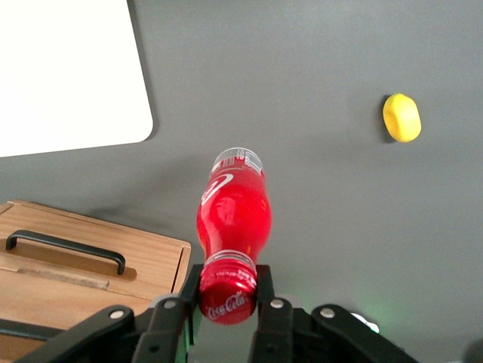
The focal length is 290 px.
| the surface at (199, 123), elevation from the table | 0 cm |
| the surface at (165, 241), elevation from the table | 2 cm |
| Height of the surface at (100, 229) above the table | 3 cm |
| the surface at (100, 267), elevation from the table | 13 cm |
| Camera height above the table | 50 cm |
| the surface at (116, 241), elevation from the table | 5 cm |
